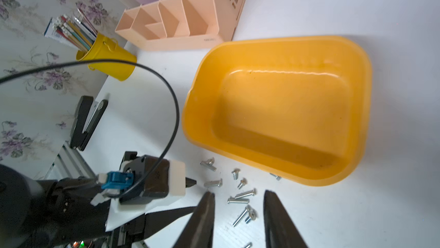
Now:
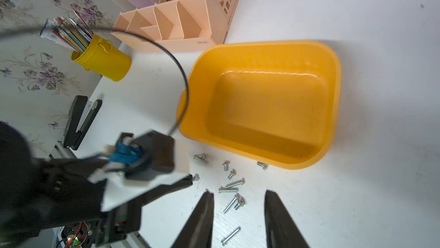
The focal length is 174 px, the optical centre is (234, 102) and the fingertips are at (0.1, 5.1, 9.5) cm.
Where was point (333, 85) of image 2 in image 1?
[360, 86]
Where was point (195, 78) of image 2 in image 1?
[201, 79]
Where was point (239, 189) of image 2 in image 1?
[250, 201]
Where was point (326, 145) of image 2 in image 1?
[354, 157]
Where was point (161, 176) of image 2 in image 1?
[157, 200]
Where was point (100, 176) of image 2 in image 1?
[100, 200]
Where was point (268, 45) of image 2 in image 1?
[282, 41]
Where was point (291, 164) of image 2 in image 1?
[310, 180]
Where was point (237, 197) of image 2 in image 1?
[248, 210]
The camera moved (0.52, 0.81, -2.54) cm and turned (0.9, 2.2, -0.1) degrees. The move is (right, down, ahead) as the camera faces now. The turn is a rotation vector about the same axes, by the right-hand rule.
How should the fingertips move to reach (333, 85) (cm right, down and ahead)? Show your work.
Match in image 1: (360, 86)
Lens distortion: small
Corrected for the turn = (360, 86) rotated by (-0.9, -2.2, 0.1) degrees = (350, 89)
Disparity in x = 350 - 333 = 17 px
Pixels from centre = 350 - 234 = 116 px
Depth = (focal length * move right - pixels from centre * move ahead) / disparity = (174 * 0.52 - 116 * (-2.54)) / 17 = (90.48 - (-294.64)) / 17 = 385.12 / 17 = 22.7 cm
Right of the camera = (x - centre x) * depth / focal length = (333 - 234) * 22.7 / 174 = 12.9 cm
Down from the camera = (y - centre y) * depth / focal length = (85 - 102) * 22.7 / 174 = -2.2 cm
From the fingertips = (right, down, depth) - fingertips = (12.9, -2.2, 22.7) - (0.1, 5.1, 9.5) = (12.8, -7.3, 13.2) cm
Would the fingertips close on that exact spot? no
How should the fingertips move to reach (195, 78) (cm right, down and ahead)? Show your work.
Match in image 1: (201, 79)
Lens distortion: small
Corrected for the turn = (201, 79) rotated by (-0.9, -2.2, 0.1) degrees = (194, 82)
Disparity in y = 82 - 78 = 4 px, too small to triangulate
Depth by eye ~ 33.5 cm
Right of the camera ~ -7.5 cm
Down from the camera ~ -4.2 cm
From the fingertips = (right, down, depth) - fingertips = (-7.5, -4.2, 33.5) - (0.1, 5.1, 9.5) = (-7.6, -9.3, 24.0) cm
Would the fingertips close on that exact spot? no
